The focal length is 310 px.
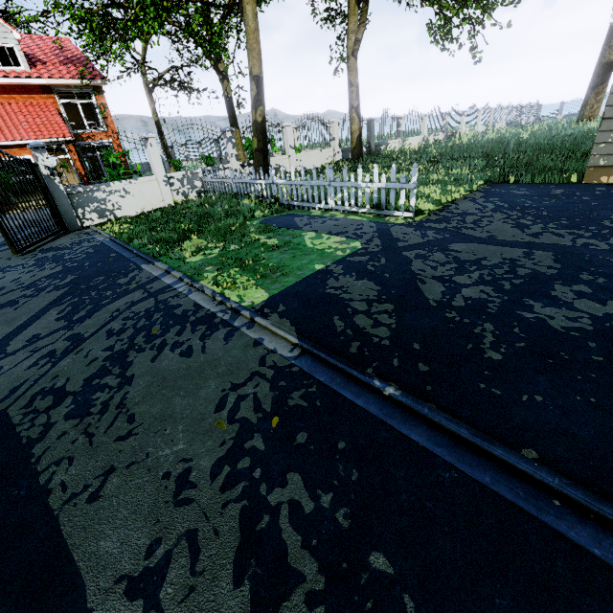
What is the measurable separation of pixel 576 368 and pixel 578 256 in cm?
258

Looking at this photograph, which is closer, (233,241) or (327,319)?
(327,319)

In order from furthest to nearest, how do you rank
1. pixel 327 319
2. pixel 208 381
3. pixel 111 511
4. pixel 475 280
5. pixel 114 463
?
pixel 475 280
pixel 327 319
pixel 208 381
pixel 114 463
pixel 111 511

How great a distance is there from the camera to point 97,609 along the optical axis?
151cm

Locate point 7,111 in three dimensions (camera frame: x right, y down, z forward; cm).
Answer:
(-1672, -1089, 1712)

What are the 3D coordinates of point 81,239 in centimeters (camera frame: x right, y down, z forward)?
(-650, -193, 888)

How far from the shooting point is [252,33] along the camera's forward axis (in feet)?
36.8

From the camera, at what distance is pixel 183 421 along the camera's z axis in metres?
2.51

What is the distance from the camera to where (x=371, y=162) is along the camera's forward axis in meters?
15.4

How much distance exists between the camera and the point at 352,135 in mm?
15188

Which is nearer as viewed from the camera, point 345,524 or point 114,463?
point 345,524

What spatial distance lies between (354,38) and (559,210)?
12.5m

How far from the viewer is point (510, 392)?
94.6 inches

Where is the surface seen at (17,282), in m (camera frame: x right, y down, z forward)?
(-5.73, -0.48, 6.08)

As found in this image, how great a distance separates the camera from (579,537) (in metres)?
1.59

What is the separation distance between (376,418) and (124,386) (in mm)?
2393

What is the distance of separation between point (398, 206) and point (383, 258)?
2388 mm

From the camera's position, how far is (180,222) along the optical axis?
8.98 metres

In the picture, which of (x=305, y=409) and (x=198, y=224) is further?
(x=198, y=224)

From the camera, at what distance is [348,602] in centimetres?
144

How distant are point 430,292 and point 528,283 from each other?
3.74ft

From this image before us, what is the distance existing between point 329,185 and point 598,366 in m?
6.76

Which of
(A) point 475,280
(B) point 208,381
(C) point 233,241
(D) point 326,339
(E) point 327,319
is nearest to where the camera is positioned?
(B) point 208,381
